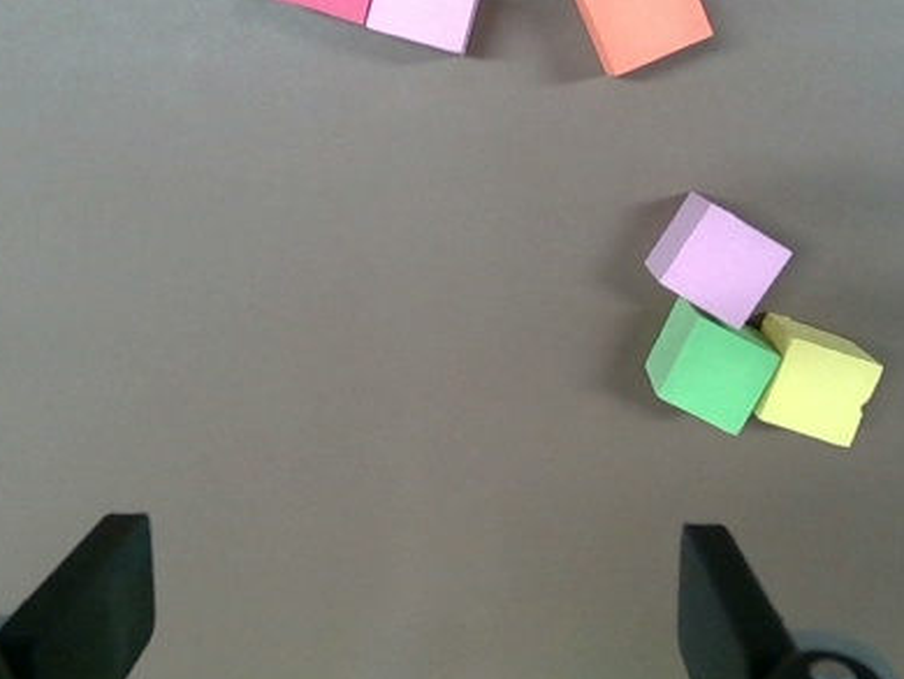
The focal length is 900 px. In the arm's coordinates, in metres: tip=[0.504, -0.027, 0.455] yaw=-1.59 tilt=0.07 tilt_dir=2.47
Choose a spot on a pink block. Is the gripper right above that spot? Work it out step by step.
Pink block: pixel (715, 260)
Where the gripper would land: (487, 225)
Gap right in the picture: about 0.143 m
Gap up in the picture: about -0.016 m
Picture right, in the arm's axes = (cos(yaw), sin(yaw)) = (cos(-1.59), sin(-1.59)) = (-0.019, -1.000)
Picture up, in the arm's axes = (-sin(yaw), cos(yaw)) = (1.000, -0.019)
Move = gap right * picture right + gap up * picture up = 0.143 * (-0.019, -1.000) + (-0.016) * (1.000, -0.019) = (-0.019, -0.143) m
Goal = tip + move = (0.504, -0.027) + (-0.019, -0.143) = (0.485, -0.170) m
Length of the move = sqrt((-0.019)^2 + (-0.143)^2) = 0.144 m
Lined up (within 0.02 m)? 0.144 >= 0.02, so no
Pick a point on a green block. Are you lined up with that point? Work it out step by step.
Green block: pixel (710, 369)
Where the gripper would land: (487, 225)
Gap right in the picture: about 0.143 m
Gap up in the picture: about -0.087 m
Picture right, in the arm's axes = (cos(yaw), sin(yaw)) = (cos(-1.59), sin(-1.59)) = (-0.019, -1.000)
Picture up, in the arm's axes = (-sin(yaw), cos(yaw)) = (1.000, -0.019)
Move = gap right * picture right + gap up * picture up = 0.143 * (-0.019, -1.000) + (-0.087) * (1.000, -0.019) = (-0.090, -0.141) m
Goal = tip + move = (0.504, -0.027) + (-0.090, -0.141) = (0.414, -0.168) m
Length of the move = sqrt((-0.090)^2 + (-0.141)^2) = 0.167 m
Lined up (within 0.02 m)? 0.167 >= 0.02, so no
